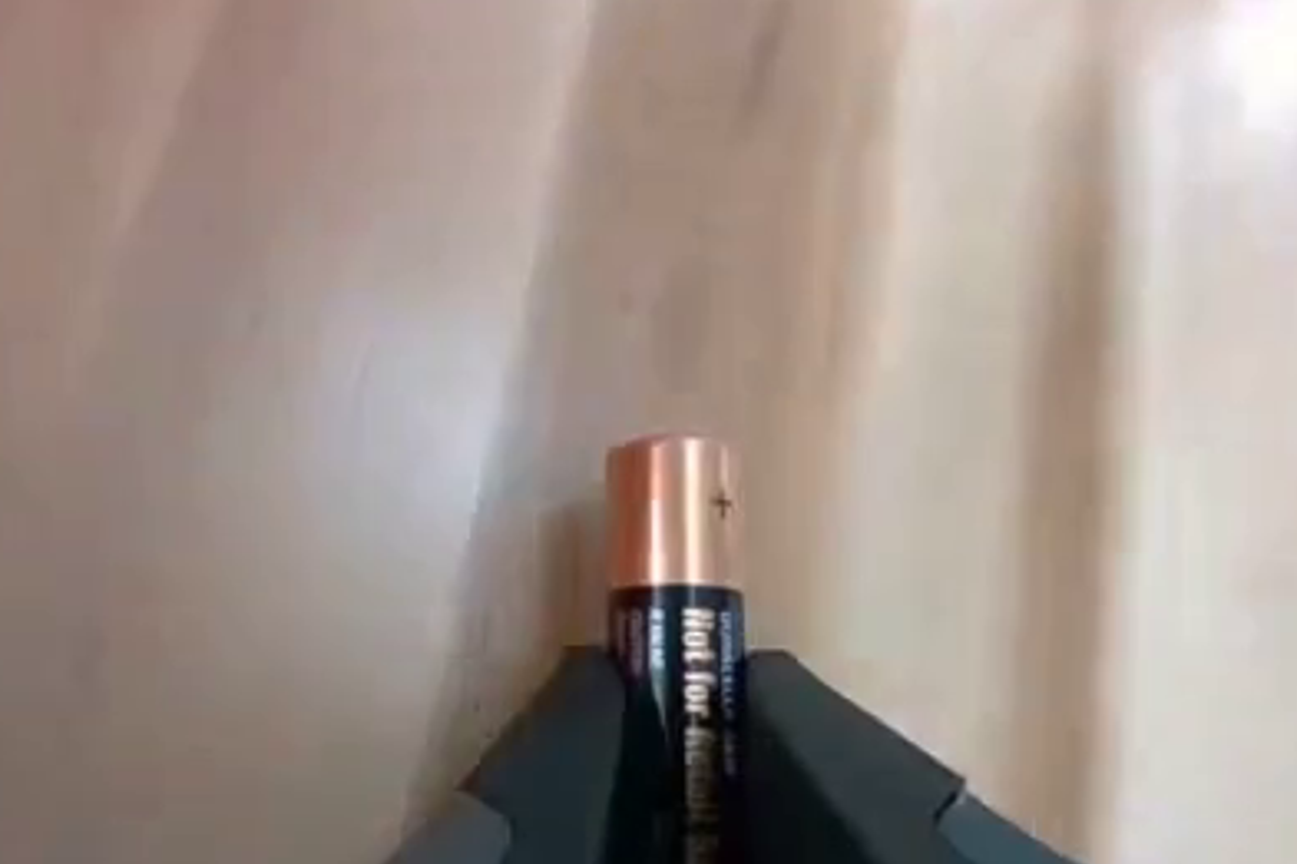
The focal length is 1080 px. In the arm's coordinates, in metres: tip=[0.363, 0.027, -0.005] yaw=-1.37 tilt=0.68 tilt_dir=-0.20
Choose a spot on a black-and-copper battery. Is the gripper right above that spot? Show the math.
Black-and-copper battery: pixel (676, 617)
Spot straight below the gripper: (662, 716)
Error right in the picture ≈ -0.007 m
Error up in the picture ≈ 0.006 m
Picture right, in the arm's axes = (cos(yaw), sin(yaw)) = (cos(-1.37), sin(-1.37)) = (0.199, -0.980)
Picture up, in the arm's axes = (-sin(yaw), cos(yaw)) = (0.980, 0.199)
Move = error right × picture right + error up × picture up = -0.007 × (0.199, -0.980) + 0.006 × (0.980, 0.199) = (0.004, 0.008) m
Target = tip + move = (0.363, 0.027) + (0.004, 0.008) = (0.367, 0.035) m
Distance to move = √(0.004² + 0.008²) = 0.009 m
Lined up (within 0.02 m)? 0.009 < 0.02, so yes
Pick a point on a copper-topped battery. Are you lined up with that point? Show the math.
Copper-topped battery: pixel (670, 468)
Spot straight below the gripper: (662, 716)
Error right in the picture ≈ -0.008 m
Error up in the picture ≈ 0.020 m
Picture right, in the arm's axes = (cos(yaw), sin(yaw)) = (cos(-1.37), sin(-1.37)) = (0.199, -0.980)
Picture up, in the arm's axes = (-sin(yaw), cos(yaw)) = (0.980, 0.199)
Move = error right × picture right + error up × picture up = -0.008 × (0.199, -0.980) + 0.020 × (0.980, 0.199) = (0.018, 0.012) m
Target = tip + move = (0.363, 0.027) + (0.018, 0.012) = (0.381, 0.039) m
Distance to move = √(0.018² + 0.012²) = 0.022 m
Lined up (within 0.02 m)? 0.022 ≥ 0.02, so no
